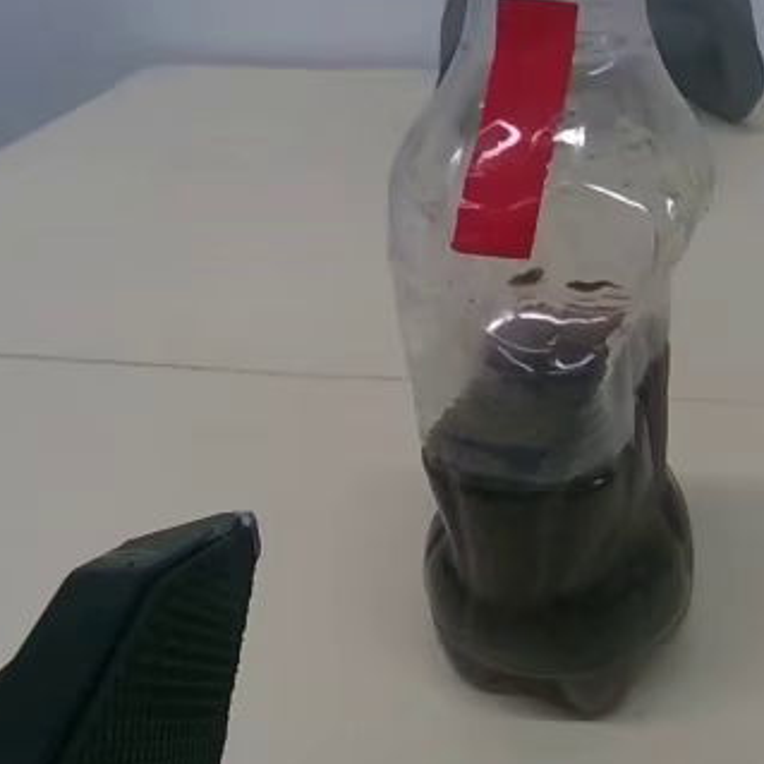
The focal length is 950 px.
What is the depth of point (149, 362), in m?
0.336
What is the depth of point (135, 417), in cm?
30.8
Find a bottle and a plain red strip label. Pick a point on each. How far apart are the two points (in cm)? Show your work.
Bottle: at (554, 178), depth ≈ 14.8 cm
Plain red strip label: at (537, 27), depth ≈ 14.1 cm
Offset across the image ≈ 2.1 cm
Depth offset = 14.8 − 14.1 = 0.7 cm
Straight-line distance = √(offset across the image² + depth offset²) = √(2.1² + 0.7²) = 2.2 cm
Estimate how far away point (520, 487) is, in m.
0.168
